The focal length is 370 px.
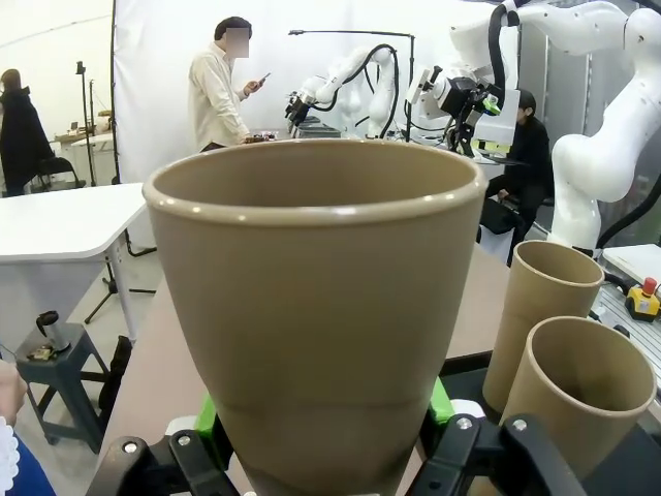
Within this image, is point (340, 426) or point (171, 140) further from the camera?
point (171, 140)

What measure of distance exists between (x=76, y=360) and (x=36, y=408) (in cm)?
31.7

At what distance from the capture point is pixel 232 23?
1.882 m

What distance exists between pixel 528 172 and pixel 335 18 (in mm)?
1881

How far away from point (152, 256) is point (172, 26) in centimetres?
165.7

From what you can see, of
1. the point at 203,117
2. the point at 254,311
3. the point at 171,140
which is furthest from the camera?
the point at 171,140

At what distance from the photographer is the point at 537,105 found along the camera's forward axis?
325.0 cm

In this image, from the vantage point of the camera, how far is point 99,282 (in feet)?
7.146

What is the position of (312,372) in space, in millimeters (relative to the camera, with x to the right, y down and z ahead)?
(-3, 22, 68)

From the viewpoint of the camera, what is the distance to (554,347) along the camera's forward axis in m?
0.205

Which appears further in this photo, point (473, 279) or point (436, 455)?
point (473, 279)

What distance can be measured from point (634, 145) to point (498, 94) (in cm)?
29.0

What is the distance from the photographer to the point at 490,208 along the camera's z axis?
6.845 ft

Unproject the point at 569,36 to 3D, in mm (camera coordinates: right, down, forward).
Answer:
(497, -442, 564)

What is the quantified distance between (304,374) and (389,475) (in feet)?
0.192

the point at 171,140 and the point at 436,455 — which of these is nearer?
the point at 436,455

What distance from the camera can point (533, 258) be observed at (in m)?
0.313

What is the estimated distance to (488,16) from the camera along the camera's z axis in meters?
0.599

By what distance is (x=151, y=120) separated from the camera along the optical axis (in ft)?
7.411

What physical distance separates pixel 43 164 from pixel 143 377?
10.908 ft

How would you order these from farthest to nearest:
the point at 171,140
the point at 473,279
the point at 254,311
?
the point at 171,140, the point at 473,279, the point at 254,311

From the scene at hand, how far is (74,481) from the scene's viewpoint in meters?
0.932

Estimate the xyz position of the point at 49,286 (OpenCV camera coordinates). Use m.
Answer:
(-1.938, 0.242, 2.099)
